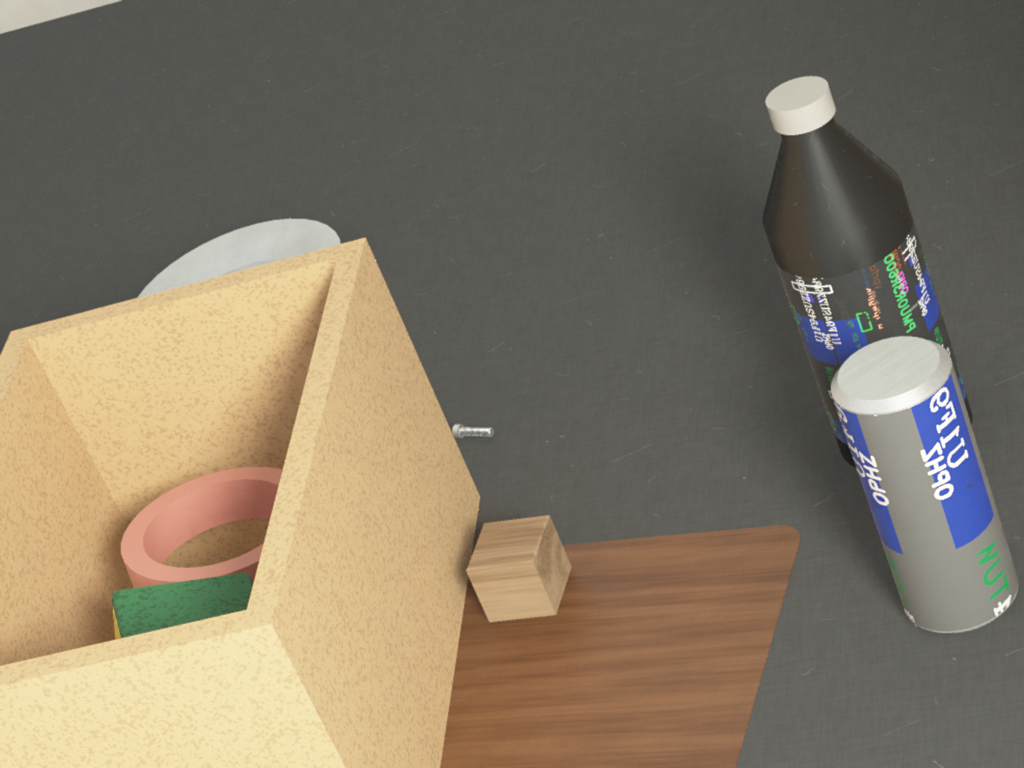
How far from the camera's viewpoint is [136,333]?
1295 millimetres

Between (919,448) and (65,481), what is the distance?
0.467 meters

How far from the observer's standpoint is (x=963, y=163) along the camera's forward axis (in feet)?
4.805

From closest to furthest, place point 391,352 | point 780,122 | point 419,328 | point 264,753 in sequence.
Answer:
point 264,753
point 780,122
point 391,352
point 419,328

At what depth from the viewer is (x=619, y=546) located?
1.276 metres

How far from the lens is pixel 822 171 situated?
1.170 meters

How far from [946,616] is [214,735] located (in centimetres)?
32.9

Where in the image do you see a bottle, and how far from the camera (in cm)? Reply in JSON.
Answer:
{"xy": [843, 241], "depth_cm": 117.4}

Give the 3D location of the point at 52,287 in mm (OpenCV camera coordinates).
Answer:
(-317, -67, 1743)

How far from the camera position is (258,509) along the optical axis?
1285 mm

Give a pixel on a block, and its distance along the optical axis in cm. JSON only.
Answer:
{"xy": [519, 569], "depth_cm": 123.3}

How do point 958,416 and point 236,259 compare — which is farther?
point 236,259

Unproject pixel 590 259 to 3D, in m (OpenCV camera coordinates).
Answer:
(0.047, -0.075, 1.522)

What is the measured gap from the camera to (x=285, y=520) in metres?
1.081

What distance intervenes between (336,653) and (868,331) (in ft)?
1.001

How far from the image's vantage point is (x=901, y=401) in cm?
106.5

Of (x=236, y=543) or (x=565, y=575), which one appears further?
(x=236, y=543)

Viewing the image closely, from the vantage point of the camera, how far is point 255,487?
1277 millimetres

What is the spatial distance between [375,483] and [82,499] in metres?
0.207
